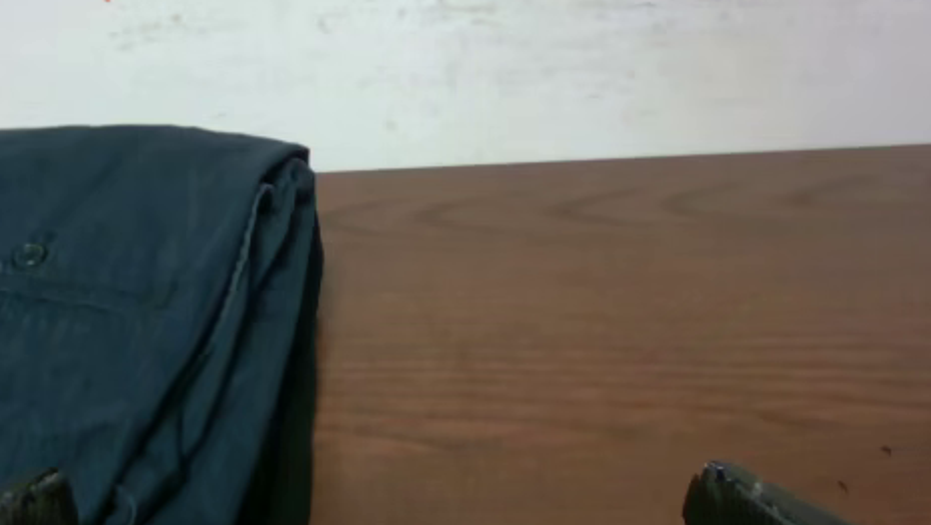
The distance from the fingertips to the dark fabric near <29, 297> is 23 centimetres.
